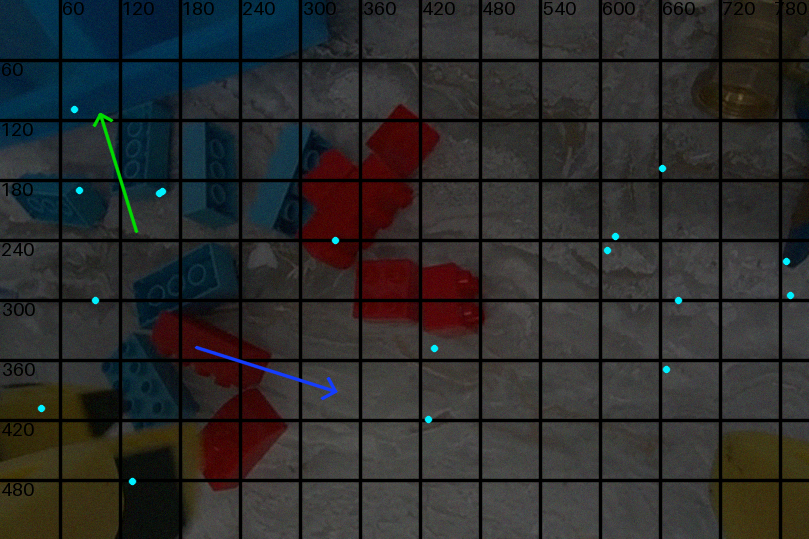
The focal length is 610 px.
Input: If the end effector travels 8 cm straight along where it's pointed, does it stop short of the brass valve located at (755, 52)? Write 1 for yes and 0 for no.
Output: 1
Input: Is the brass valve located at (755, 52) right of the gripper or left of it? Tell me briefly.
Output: right
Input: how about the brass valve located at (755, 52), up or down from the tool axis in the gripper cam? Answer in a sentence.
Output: The gripper should go up.
